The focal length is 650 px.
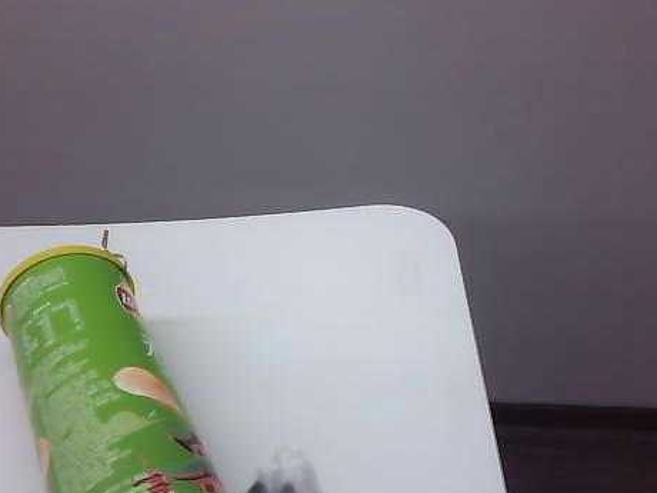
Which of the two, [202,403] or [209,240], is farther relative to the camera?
[209,240]

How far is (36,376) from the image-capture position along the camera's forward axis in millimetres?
295

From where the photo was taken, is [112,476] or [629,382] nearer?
[112,476]

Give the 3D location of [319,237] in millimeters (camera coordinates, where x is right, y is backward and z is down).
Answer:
(-7, -463, -6)

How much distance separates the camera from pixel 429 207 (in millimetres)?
861

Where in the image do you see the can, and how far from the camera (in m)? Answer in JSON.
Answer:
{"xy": [102, 407], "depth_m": 0.267}

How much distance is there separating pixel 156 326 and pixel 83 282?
0.078 m

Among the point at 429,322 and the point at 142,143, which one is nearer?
the point at 429,322

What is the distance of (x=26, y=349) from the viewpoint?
31.0 centimetres

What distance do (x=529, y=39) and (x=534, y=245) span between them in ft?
0.964

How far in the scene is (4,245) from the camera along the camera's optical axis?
0.466m

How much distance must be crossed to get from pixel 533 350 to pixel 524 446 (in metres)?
0.211

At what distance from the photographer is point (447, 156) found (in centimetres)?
81.0

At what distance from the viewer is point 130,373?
0.285 meters

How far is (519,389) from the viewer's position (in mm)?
1103

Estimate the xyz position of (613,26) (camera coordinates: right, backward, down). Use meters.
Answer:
(0.304, -0.700, -0.235)

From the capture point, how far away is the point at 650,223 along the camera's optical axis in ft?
2.818

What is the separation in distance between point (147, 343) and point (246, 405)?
0.067 meters
